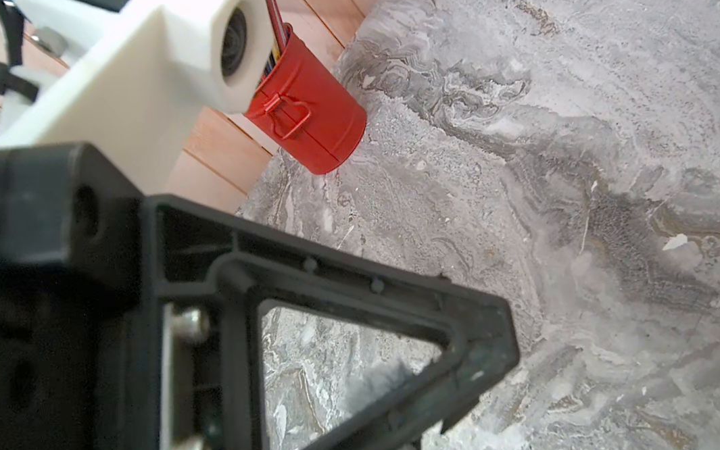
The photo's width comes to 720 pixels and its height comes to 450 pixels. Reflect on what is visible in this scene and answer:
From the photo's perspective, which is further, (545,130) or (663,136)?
(545,130)

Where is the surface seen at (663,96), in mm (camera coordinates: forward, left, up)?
(284, -202, 79)

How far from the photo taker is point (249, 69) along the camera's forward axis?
5.39 inches

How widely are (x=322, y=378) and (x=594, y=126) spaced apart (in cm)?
27.7

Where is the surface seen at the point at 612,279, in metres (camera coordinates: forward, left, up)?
(0.253, -0.149, -0.030)

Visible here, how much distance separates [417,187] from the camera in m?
0.41

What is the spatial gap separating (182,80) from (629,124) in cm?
28.2

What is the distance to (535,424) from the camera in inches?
9.65

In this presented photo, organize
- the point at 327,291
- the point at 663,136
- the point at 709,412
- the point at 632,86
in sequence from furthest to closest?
the point at 632,86 > the point at 663,136 > the point at 709,412 > the point at 327,291

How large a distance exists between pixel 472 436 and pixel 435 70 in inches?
13.27

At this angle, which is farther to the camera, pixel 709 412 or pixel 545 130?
pixel 545 130

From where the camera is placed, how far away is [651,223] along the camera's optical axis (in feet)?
0.83

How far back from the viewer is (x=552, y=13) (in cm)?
39.3

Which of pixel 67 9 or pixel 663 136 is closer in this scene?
pixel 67 9

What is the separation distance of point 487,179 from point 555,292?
4.43 inches

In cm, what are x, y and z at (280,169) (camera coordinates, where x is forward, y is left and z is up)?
(59.7, 9.9, 6.6)

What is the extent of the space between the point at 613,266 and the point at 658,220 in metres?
0.04

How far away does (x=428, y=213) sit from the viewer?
38.0 cm

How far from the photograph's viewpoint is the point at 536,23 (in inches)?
15.77

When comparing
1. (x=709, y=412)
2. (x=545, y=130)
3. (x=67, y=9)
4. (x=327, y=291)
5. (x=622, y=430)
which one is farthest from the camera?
(x=545, y=130)

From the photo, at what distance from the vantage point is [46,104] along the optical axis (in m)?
0.11

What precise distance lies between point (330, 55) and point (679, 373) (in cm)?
59.6

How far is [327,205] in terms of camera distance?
0.49 meters
